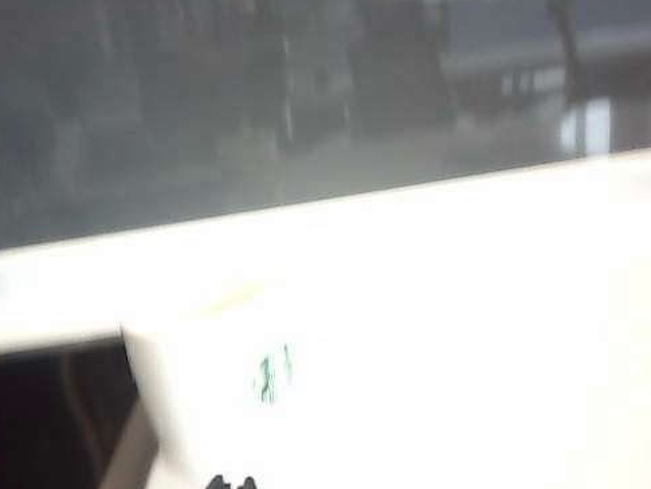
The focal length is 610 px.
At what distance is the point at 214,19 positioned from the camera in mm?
561

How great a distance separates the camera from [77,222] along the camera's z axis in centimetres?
60.6

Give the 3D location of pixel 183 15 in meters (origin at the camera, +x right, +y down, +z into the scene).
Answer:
(-0.129, -0.208, 0.558)

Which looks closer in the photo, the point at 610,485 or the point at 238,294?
the point at 610,485

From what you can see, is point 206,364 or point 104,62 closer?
point 206,364

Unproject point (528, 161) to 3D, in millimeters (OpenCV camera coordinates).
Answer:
(200, -81, 621)

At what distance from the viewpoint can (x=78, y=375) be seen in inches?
19.33

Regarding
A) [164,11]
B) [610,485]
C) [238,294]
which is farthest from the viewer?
[164,11]

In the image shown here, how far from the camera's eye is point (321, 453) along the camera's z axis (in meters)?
0.318

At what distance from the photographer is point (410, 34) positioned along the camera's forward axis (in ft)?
1.896

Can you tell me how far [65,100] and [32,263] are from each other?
0.165 metres

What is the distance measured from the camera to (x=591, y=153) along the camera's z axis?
0.623 m

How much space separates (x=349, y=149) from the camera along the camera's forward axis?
23.80 inches

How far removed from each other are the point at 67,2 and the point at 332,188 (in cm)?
29.5

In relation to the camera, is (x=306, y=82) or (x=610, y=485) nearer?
(x=610, y=485)

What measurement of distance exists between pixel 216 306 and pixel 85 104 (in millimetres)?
325

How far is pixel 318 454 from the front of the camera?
31.7 cm

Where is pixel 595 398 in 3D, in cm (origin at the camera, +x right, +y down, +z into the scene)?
(14.5, 8.3, 33.6)

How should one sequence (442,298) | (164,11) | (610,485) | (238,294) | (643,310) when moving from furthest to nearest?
(164,11)
(442,298)
(643,310)
(238,294)
(610,485)

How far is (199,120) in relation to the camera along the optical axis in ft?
1.921

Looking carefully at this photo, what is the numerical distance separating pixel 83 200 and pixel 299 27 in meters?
0.269

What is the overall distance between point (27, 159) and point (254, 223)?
0.748 ft

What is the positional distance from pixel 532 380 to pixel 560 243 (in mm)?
242
